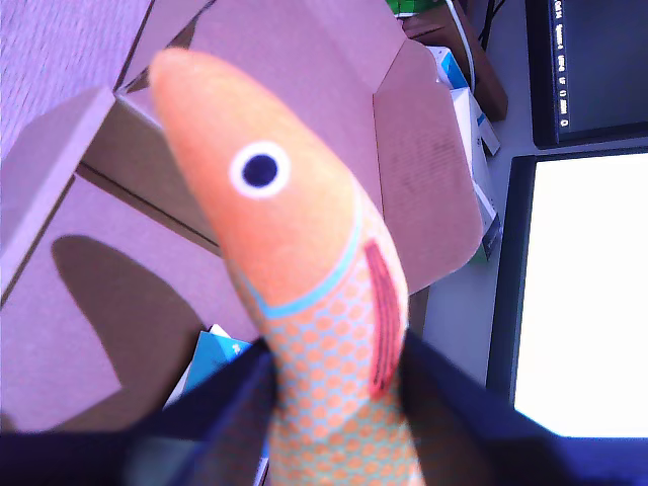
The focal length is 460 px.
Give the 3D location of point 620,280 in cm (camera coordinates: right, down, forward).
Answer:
(18.8, 2.5, 30.1)

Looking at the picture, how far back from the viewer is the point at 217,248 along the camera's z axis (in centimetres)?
27.7

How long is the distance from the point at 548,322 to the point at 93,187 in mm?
288

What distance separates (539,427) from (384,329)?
3.3 centimetres

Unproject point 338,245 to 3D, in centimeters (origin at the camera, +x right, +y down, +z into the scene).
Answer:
(0.2, 0.1, 8.9)

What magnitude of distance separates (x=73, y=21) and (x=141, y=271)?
12.2 centimetres

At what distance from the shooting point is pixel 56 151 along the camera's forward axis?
0.147 meters

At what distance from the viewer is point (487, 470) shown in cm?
7.4

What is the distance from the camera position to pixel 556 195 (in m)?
0.349

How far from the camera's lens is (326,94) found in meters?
0.351

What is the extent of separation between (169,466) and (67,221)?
0.583ft

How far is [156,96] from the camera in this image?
3.67 inches

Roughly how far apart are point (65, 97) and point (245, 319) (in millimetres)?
156

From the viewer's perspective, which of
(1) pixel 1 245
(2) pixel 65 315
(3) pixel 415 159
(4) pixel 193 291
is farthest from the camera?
(3) pixel 415 159

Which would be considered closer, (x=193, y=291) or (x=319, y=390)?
(x=319, y=390)

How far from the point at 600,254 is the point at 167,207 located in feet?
0.918

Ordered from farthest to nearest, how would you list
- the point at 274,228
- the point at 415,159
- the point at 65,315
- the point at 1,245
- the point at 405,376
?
the point at 415,159 > the point at 65,315 > the point at 1,245 > the point at 405,376 > the point at 274,228

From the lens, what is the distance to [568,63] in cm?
36.2

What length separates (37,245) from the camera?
198mm

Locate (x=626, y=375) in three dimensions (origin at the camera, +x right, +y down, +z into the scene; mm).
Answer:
(177, 79, 277)

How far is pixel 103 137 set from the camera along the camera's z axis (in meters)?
0.187

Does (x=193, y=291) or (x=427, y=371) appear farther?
(x=193, y=291)
